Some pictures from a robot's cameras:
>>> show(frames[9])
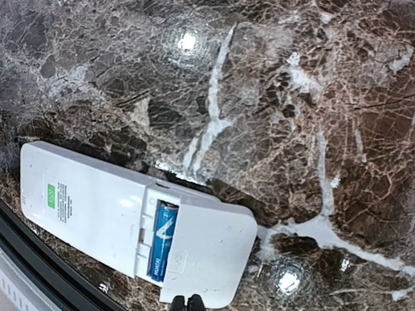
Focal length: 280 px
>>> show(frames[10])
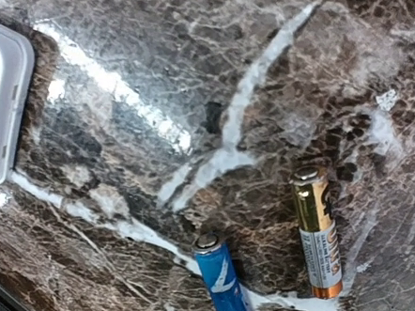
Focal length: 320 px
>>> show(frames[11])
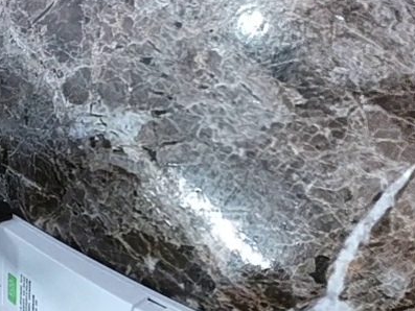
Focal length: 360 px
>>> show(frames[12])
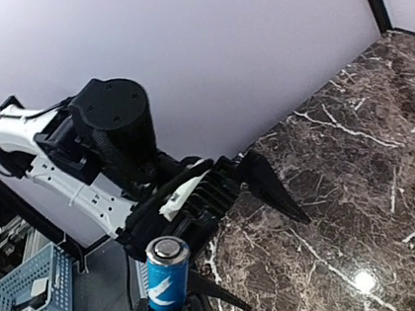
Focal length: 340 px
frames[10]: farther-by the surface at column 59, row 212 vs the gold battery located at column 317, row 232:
1 inch
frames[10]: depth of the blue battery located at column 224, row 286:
4 inches
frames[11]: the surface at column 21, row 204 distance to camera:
6 inches
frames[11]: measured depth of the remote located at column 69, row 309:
5 inches
